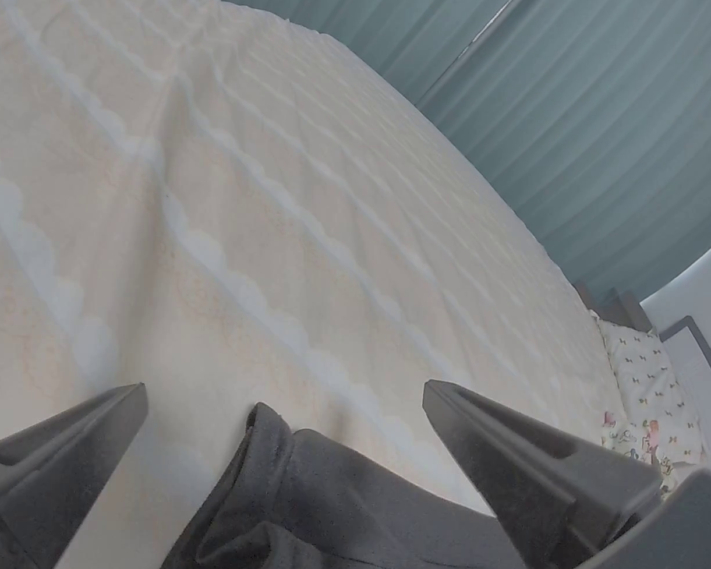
**What's the depth of the spot at 477,81 in this frame? Answer in a sentence.**
The z-distance from the camera to the spot at 477,81 is 1.146 metres.

**What's the depth of the spot at 59,29 in this frame? Answer in a sentence.**
The z-distance from the camera to the spot at 59,29 is 0.115 metres.

**What's the depth of the spot at 536,144 in this frame? Answer in a sentence.**
The z-distance from the camera to the spot at 536,144 is 1.233 metres.

**What's the depth of the spot at 44,32 in this frame? Answer in a sentence.**
The z-distance from the camera to the spot at 44,32 is 0.104 metres.

**What's the depth of the spot at 463,304 in this frame? Answer in a sentence.**
The z-distance from the camera to the spot at 463,304 is 0.305 metres.

**What's the depth of the spot at 478,353 in this frame? Answer in a sentence.**
The z-distance from the camera to the spot at 478,353 is 0.278 metres.

